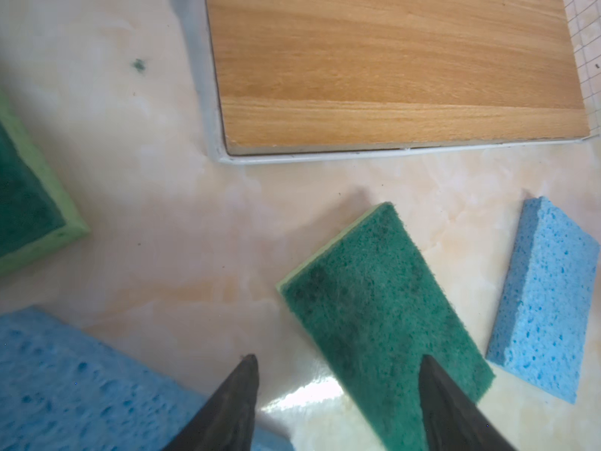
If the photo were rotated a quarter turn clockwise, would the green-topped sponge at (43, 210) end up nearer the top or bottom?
top

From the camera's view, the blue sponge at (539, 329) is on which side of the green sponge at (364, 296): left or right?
right

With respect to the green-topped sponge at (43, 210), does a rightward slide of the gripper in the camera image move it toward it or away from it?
away from it

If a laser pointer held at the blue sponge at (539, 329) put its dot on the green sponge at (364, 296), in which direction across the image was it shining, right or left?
left

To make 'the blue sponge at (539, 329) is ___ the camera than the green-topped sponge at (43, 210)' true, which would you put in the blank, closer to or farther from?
farther from

